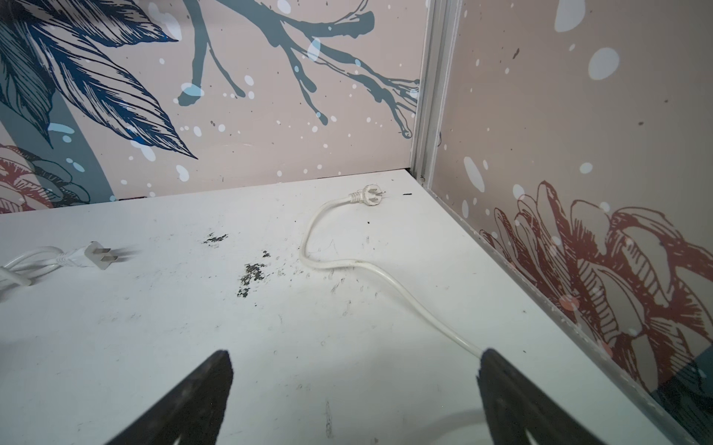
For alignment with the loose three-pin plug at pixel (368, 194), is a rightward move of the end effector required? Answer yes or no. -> Yes
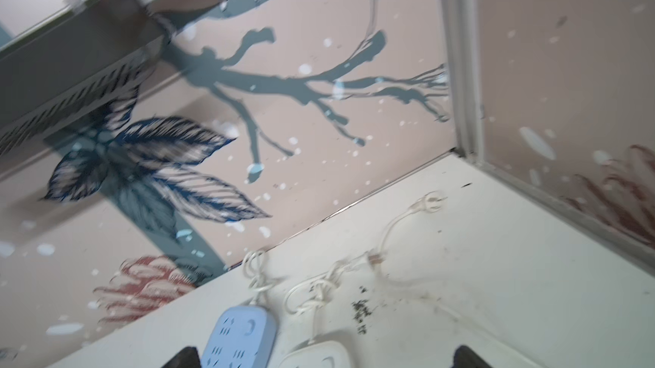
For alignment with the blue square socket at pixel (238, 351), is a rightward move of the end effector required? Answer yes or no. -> No
